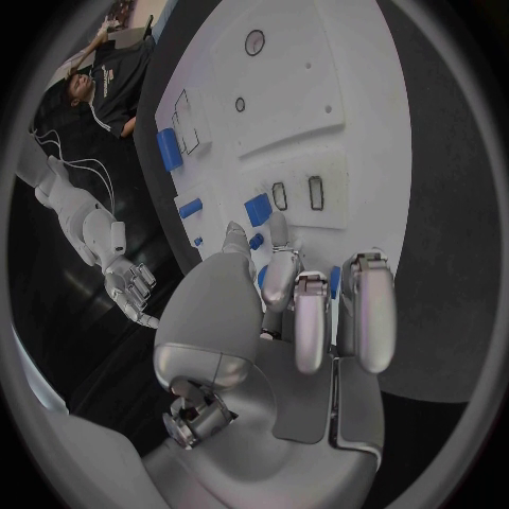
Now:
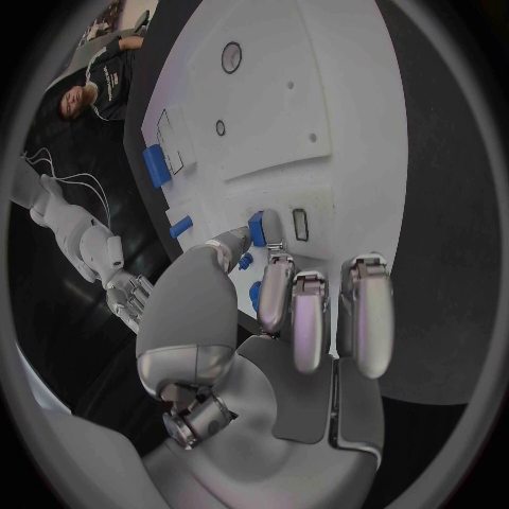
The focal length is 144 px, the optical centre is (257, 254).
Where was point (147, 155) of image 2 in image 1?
[161, 137]
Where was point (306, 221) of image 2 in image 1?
[322, 188]
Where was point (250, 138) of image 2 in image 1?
[269, 112]
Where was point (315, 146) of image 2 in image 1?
[330, 116]
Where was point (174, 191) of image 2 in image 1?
[184, 176]
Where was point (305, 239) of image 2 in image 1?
[321, 208]
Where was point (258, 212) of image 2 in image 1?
[272, 186]
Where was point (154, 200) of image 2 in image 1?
[162, 189]
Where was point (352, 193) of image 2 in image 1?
[364, 160]
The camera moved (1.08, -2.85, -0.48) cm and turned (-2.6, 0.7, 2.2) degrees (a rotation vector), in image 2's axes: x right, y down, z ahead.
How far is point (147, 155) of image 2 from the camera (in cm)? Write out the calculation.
In image 1: (161, 137)
Lens distortion: too large to triangulate
Depth ~ 17.3 cm
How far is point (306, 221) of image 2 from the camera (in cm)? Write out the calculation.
In image 1: (322, 188)
Lens distortion: too large to triangulate
Depth ~ 10.9 cm
